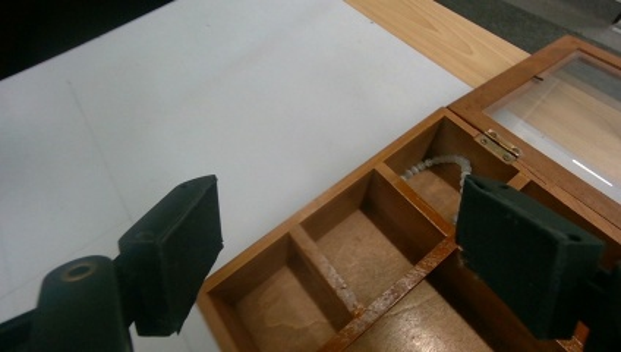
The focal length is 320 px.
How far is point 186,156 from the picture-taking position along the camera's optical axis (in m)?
0.275

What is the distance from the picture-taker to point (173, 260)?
70mm

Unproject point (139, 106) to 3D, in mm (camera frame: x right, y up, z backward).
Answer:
(-166, 67, -309)

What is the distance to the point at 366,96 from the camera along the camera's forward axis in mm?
291

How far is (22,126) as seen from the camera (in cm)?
30.8

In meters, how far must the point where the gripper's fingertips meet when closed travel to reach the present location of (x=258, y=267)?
0.097

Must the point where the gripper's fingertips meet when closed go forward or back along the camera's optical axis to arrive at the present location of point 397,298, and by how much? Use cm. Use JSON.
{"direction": "forward", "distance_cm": 4.4}

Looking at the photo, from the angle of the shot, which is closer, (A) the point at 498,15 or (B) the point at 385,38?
(B) the point at 385,38

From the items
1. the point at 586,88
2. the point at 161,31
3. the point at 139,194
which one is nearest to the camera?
the point at 139,194

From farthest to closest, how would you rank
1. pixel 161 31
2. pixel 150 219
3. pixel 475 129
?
pixel 161 31
pixel 475 129
pixel 150 219

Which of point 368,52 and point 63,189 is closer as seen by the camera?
point 63,189

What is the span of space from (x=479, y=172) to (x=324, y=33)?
22.1 centimetres

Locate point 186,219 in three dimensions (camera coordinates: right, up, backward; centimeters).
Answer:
(-2.9, -1.0, -7.6)

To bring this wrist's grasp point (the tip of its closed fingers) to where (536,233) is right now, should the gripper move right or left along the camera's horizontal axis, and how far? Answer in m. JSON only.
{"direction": "right", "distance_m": 0.040}

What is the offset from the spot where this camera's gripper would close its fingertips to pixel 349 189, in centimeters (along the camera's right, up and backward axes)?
(1.5, -0.2, -8.1)

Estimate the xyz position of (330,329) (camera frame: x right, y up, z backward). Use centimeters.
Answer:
(1.3, -9.5, -19.6)

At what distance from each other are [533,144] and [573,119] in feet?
0.211

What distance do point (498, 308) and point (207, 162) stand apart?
0.754ft

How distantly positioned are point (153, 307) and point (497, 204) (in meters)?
0.084

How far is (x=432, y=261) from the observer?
0.162 metres

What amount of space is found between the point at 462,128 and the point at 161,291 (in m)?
0.193

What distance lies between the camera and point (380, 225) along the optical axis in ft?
0.735

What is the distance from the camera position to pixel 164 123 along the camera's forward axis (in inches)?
11.62

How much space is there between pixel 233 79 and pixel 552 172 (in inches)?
10.64

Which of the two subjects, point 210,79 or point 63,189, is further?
point 210,79

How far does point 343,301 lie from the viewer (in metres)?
0.158

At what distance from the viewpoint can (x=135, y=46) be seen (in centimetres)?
35.5
